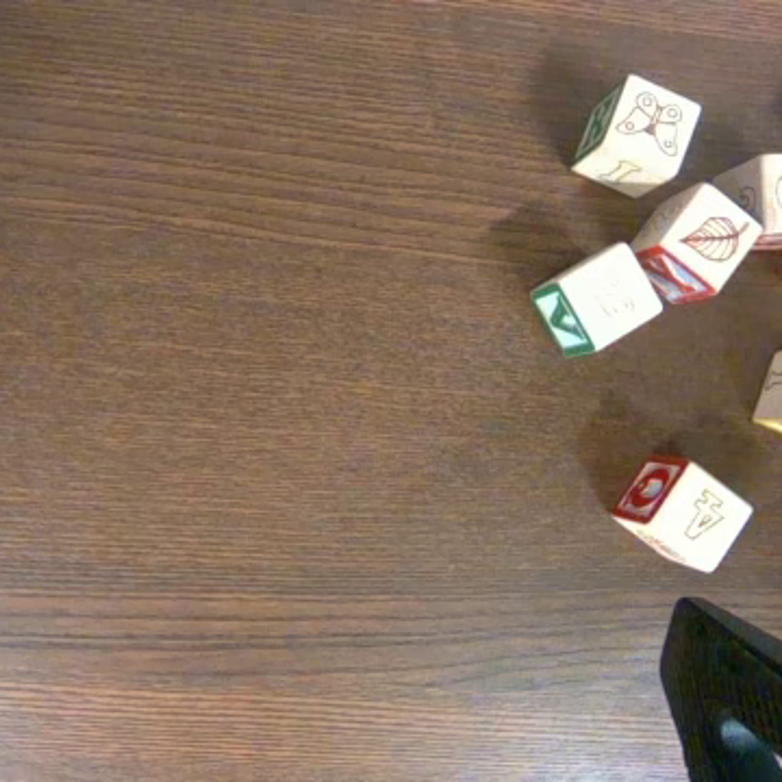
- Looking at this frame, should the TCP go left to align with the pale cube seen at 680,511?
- nope
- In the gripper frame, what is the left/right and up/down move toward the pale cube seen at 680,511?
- right by 13.1 cm, then down by 7.9 cm
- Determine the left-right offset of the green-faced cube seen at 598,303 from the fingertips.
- right by 10.0 cm
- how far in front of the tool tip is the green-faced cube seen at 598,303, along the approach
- 17.3 cm
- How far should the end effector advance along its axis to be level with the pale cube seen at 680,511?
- 14.0 cm
